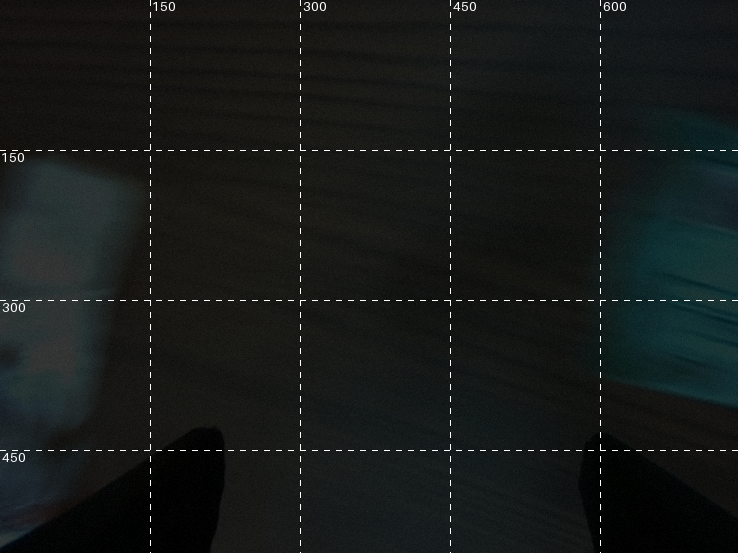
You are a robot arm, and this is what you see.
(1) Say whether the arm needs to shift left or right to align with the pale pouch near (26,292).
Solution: Left.
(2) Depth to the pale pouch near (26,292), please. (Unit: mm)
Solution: Roughly 188 millimeters.
